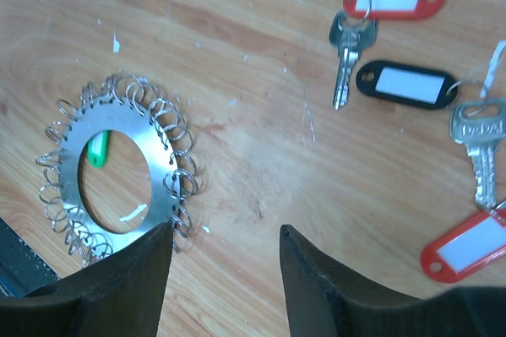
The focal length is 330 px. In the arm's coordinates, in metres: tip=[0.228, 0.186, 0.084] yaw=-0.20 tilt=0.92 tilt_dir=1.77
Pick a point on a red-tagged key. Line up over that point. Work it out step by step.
Red-tagged key: at (390, 3)
Spot straight below the gripper: (278, 215)
Error right in the image ≈ 0.064 m
Error up in the image ≈ 0.116 m
Image right, in the arm's axes = (cos(yaw), sin(yaw)) = (cos(-0.20), sin(-0.20)) = (0.980, -0.199)
Image up, in the arm's axes = (-sin(yaw), cos(yaw)) = (0.199, 0.980)
Move = error right · image right + error up · image up = 0.064 · (0.980, -0.199) + 0.116 · (0.199, 0.980) = (0.086, 0.101) m
Target = tip + move = (0.228, 0.186) + (0.086, 0.101) = (0.314, 0.287) m
Distance to move = √(0.086² + 0.101²) = 0.133 m
Lined up before moving (within 0.02 m)? 0.133 ≥ 0.02, so no
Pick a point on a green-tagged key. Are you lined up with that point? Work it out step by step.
Green-tagged key: at (98, 145)
Spot straight below the gripper: (278, 215)
Error right in the image ≈ -0.158 m
Error up in the image ≈ 0.051 m
Image right, in the arm's axes = (cos(yaw), sin(yaw)) = (cos(-0.20), sin(-0.20)) = (0.980, -0.199)
Image up, in the arm's axes = (-sin(yaw), cos(yaw)) = (0.199, 0.980)
Move = error right · image right + error up · image up = -0.158 · (0.980, -0.199) + 0.051 · (0.199, 0.980) = (-0.145, 0.081) m
Target = tip + move = (0.228, 0.186) + (-0.145, 0.081) = (0.083, 0.267) m
Distance to move = √((-0.145)² + 0.081²) = 0.166 m
Lined up (within 0.02 m)? 0.166 ≥ 0.02, so no
